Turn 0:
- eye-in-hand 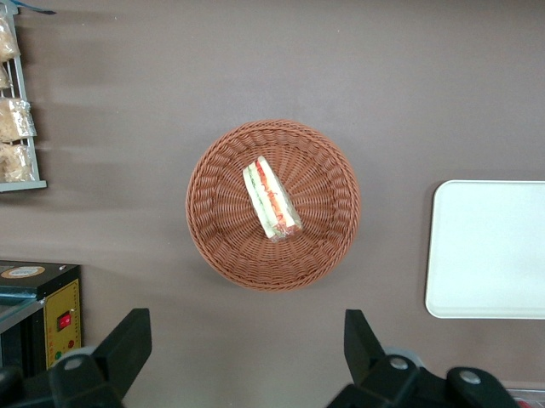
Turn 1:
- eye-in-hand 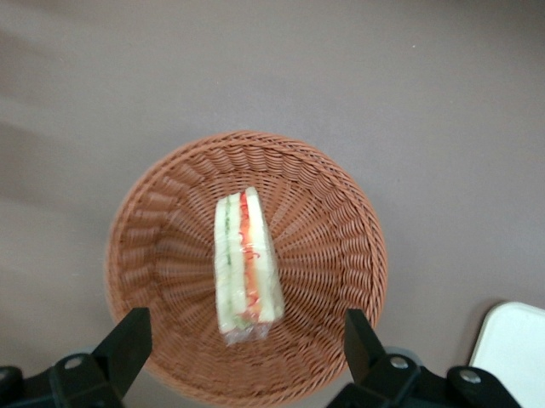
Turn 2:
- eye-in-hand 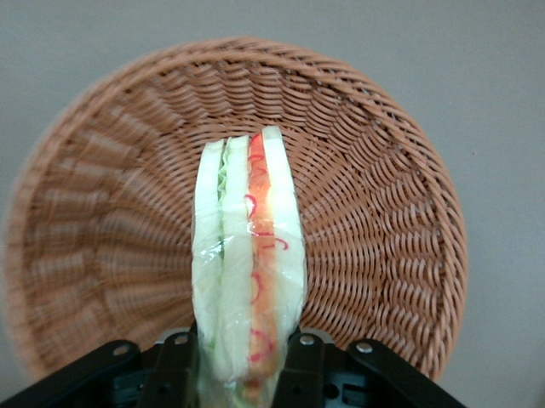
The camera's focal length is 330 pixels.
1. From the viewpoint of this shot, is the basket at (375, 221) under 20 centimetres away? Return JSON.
{"estimate": false}
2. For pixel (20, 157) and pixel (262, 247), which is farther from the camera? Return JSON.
{"estimate": "pixel (20, 157)"}
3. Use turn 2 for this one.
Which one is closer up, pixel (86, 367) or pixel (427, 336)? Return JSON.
{"estimate": "pixel (86, 367)"}
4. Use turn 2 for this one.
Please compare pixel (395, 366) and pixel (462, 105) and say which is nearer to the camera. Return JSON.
{"estimate": "pixel (395, 366)"}
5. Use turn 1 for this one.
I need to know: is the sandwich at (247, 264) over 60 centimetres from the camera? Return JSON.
{"estimate": false}
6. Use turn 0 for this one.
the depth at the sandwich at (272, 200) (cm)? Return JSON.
{"estimate_cm": 50.9}
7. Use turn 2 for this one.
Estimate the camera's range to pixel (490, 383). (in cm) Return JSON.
{"estimate_cm": 27.6}
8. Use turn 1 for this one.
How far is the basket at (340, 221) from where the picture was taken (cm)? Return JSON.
{"estimate_cm": 36.9}
